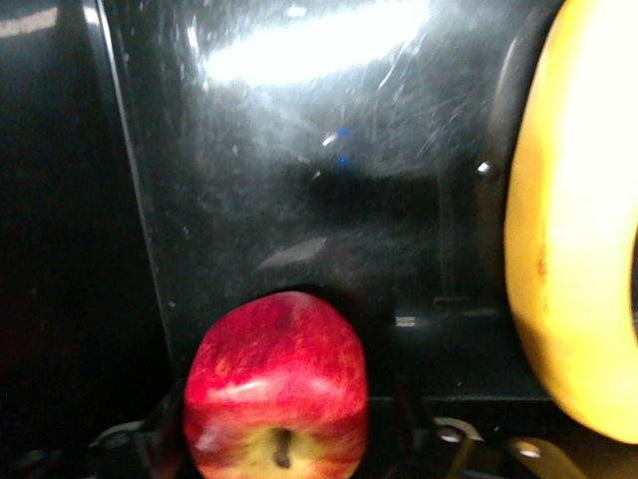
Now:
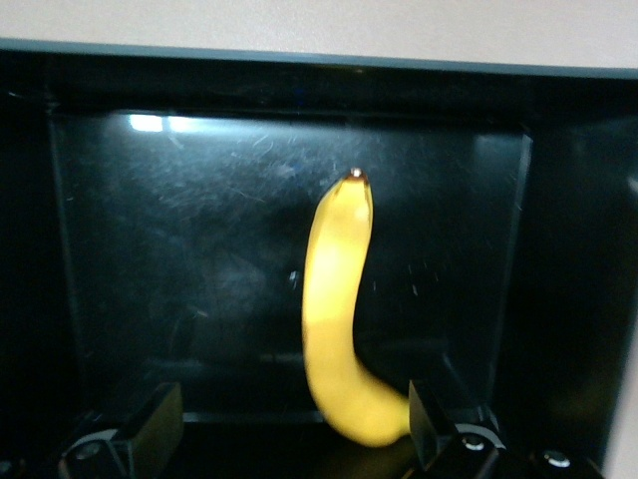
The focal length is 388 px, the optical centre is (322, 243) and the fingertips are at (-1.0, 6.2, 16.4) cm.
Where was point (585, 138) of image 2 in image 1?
out of view
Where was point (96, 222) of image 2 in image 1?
[167, 93]
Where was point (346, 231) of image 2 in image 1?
out of view
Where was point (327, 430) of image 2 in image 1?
[552, 412]
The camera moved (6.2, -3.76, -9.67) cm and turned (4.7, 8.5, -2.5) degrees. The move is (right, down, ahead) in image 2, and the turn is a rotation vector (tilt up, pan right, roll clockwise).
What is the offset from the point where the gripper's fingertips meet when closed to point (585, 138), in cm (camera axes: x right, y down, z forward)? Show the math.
In image 1: out of view, so can't triangulate
Depth by eye ≈ 20.4 cm
Right of the camera ≈ 14.0 cm
Down from the camera ≈ -5.6 cm
From the fingertips = (right, down, depth) - fingertips = (14.0, -5.6, 20.4) - (-1.0, 6.2, 16.4) = (15.0, -11.8, 4.0) cm
Would closing now pinch that exact spot? no
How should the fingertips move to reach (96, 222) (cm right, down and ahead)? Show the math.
In image 1: (167, 93)
Lens distortion: small
Without the rotation = (167, 93) rotated by (-4.7, -8.5, 2.5) degrees = (108, 111)
Shift in y = 111 - 222 = -111 px
Pixels from centre = 111 - 243 = -132 px
Depth = (focal length · move down - pixels from centre · move ahead) / shift = (388 · (-3.76) - (-132) · (-9.67)) / (-111) = (-1458.88 - 1276.44) / (-111) = -2735.32 / (-111) = 24.6 cm
Right of the camera = (x - centre x) · depth / focal length = (96 - 322) · 24.6 / 388 = -14.3 cm
Down from the camera = (y - centre y) · depth / focal length = (222 - 243) · 24.6 / 388 = -1.3 cm
From the fingertips = (right, down, depth) - fingertips = (-14.3, -1.3, 24.6) - (-1.0, 6.2, 16.4) = (-13.3, -7.5, 8.2) cm
Would closing now pinch that exact spot? no
